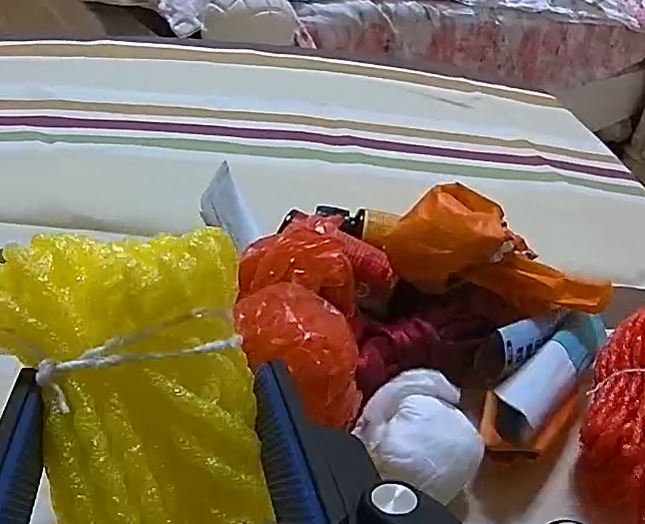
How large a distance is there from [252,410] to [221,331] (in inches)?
0.62

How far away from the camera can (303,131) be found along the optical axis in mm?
360

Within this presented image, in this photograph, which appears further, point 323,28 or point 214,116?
point 323,28

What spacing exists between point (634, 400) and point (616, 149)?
193.6 cm

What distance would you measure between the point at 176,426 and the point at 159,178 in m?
0.208

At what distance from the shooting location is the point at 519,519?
0.189m

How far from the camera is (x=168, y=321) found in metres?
0.106

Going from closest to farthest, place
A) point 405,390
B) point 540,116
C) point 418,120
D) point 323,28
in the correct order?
point 405,390 → point 418,120 → point 540,116 → point 323,28

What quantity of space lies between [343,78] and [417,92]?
57 millimetres

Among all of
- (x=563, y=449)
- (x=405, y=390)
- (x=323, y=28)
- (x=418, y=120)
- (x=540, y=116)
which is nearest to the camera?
(x=405, y=390)

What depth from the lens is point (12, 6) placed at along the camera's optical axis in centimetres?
109.5

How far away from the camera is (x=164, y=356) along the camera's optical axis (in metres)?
0.105

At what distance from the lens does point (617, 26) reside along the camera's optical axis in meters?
1.289

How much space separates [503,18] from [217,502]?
3.264ft

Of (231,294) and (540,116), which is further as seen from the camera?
(540,116)

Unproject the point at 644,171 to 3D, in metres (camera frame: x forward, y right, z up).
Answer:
(1.809, 1.080, 0.267)

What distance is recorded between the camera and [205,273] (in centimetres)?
11.1

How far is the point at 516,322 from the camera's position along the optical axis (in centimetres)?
22.8

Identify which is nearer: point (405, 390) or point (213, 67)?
point (405, 390)

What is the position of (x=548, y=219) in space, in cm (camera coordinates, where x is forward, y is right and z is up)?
(34.0, 13.3, 2.2)

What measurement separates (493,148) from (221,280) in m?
0.322

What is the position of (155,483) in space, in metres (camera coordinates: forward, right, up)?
(0.103, -0.028, -0.040)

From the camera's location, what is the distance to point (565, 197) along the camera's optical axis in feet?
1.196
